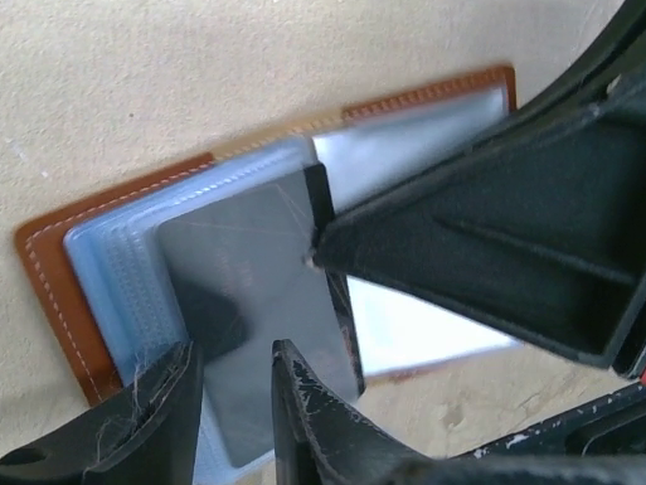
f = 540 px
### For this image, determine the depth of the spot at pixel (545,205).
A. 14.4 cm B. 29.4 cm
A

### Need depth of the dark grey card at (257,294) from the camera.
A. 9.9 cm B. 41.9 cm C. 16.0 cm D. 25.9 cm
C

### Estimate the camera's range to the spot at pixel (413,110).
A. 63.3 cm B. 19.1 cm C. 10.5 cm D. 34.7 cm
B

### depth of the spot at pixel (518,72)
A. 22.1 cm B. 11.3 cm
A

### Does the spot at pixel (414,440) appear closer to the camera than the spot at pixel (83,420) in this picture?
A. Yes B. No
B

